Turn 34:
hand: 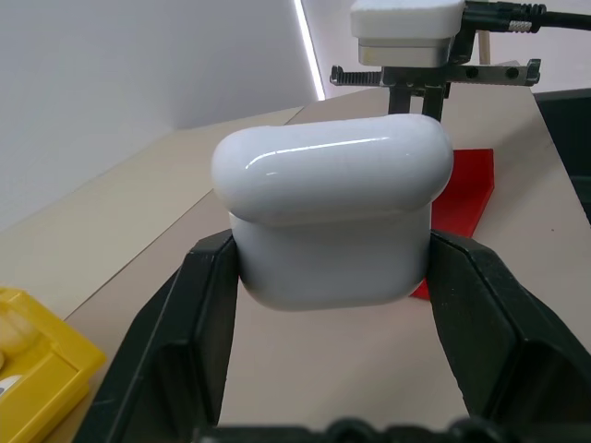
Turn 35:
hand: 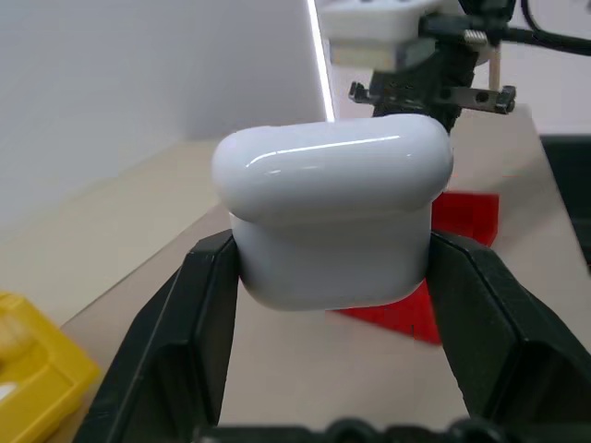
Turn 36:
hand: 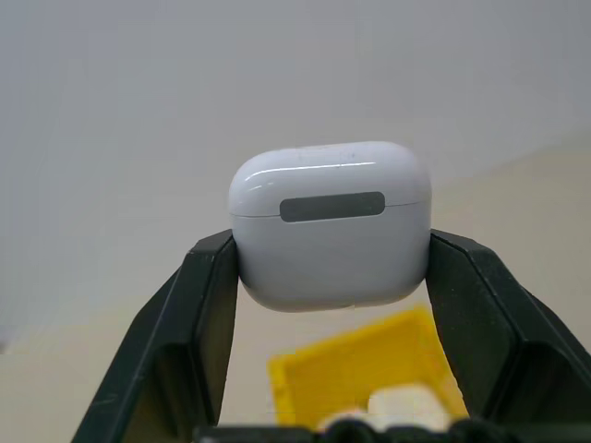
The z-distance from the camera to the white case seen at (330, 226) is 8.6 cm.
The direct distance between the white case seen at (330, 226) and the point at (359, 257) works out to 1.1 cm.
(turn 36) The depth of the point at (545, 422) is 6.1 cm.
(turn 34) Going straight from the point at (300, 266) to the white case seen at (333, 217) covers 1.7 cm.
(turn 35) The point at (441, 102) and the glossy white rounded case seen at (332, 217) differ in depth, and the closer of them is the glossy white rounded case seen at (332, 217).
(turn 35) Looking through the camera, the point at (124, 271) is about 37.9 cm away.
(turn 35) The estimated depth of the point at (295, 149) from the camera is 7.4 cm.
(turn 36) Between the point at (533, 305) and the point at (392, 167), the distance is 4.0 cm.
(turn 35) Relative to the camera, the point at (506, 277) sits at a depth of 6.9 cm.
